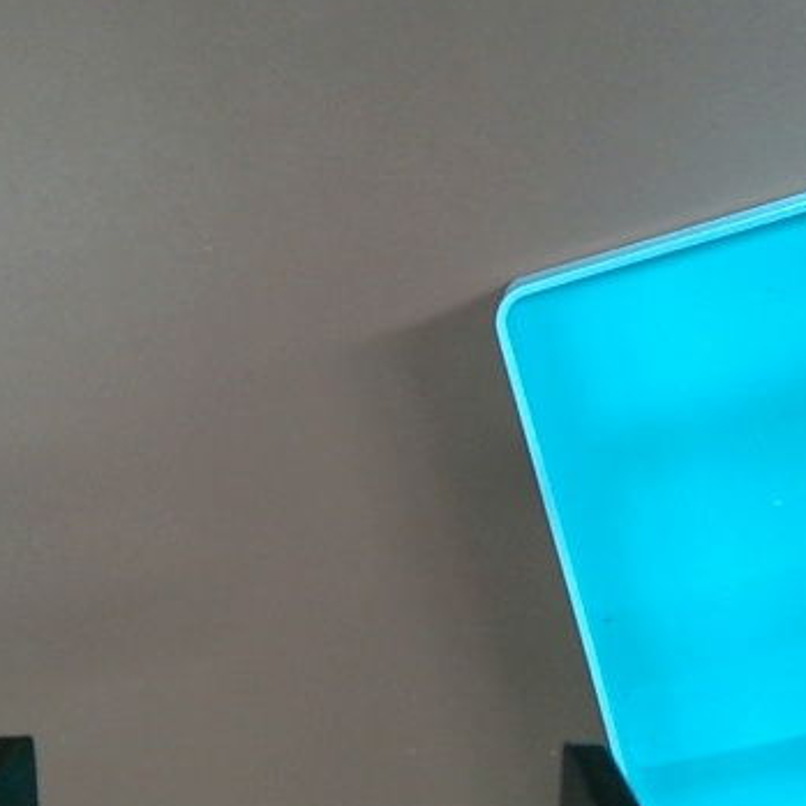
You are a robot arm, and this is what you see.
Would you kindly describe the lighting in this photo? The lighting is soft and rather dim, with a gentle shadow falling on the surface.
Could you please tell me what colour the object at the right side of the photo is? It is bright blue, close to cyan.
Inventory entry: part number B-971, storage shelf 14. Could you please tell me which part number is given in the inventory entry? B-971
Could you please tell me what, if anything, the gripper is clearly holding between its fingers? Nothing between its fingers
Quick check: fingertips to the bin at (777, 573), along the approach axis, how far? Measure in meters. 0.317 metres
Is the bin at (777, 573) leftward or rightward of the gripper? right
